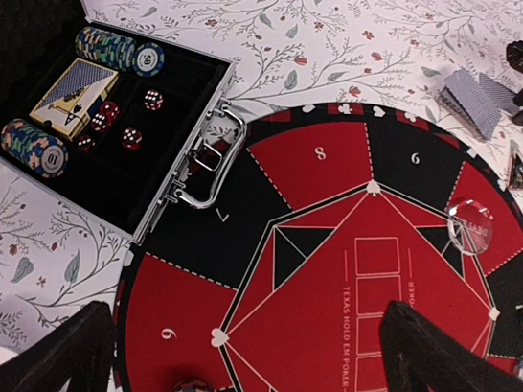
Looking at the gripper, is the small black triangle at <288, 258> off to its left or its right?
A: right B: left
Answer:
A: right
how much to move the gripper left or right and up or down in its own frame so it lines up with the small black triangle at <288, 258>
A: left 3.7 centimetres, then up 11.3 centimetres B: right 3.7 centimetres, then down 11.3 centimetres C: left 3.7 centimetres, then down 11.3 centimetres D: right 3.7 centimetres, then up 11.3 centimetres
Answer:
B: right 3.7 centimetres, then down 11.3 centimetres
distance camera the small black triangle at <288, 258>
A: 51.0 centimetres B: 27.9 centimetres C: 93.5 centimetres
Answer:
B: 27.9 centimetres
